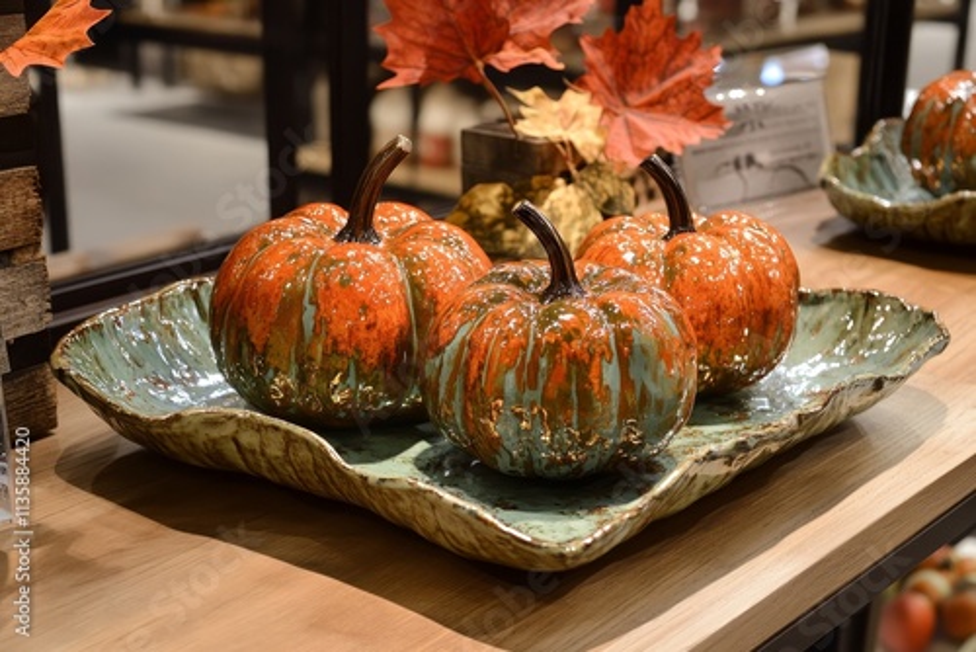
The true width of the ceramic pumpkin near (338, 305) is 5 in.
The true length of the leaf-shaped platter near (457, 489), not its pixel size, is 16 in.
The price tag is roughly 4 in across.
